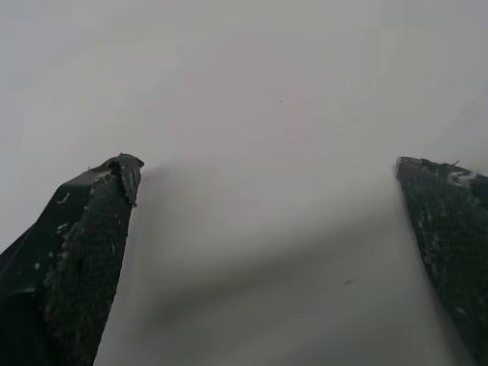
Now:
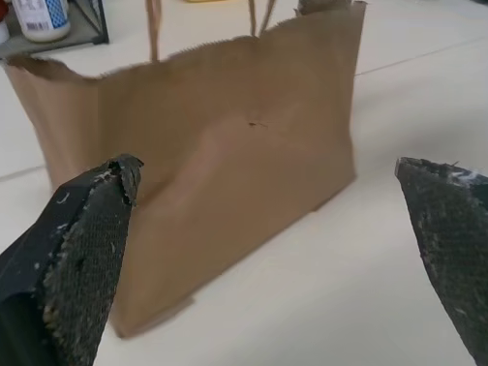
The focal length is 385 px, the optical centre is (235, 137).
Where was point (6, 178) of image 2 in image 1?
out of view
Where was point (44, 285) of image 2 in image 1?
on the gripper
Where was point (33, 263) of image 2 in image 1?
on the gripper
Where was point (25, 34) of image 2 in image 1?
out of view
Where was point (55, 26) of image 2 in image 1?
out of view
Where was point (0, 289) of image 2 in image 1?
on the gripper
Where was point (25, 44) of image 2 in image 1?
out of view
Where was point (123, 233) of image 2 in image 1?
on the gripper
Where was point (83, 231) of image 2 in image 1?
on the gripper
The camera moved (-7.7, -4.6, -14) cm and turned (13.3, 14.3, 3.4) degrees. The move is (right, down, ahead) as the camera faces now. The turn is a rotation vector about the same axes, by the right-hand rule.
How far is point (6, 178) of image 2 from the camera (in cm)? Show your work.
Same point in image 1: out of view, so can't triangulate
Depth by eye: about 30.0 cm
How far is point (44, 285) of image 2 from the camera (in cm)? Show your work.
Same point in image 1: it moves with the camera, so can't triangulate
Depth by eye: about 5.7 cm
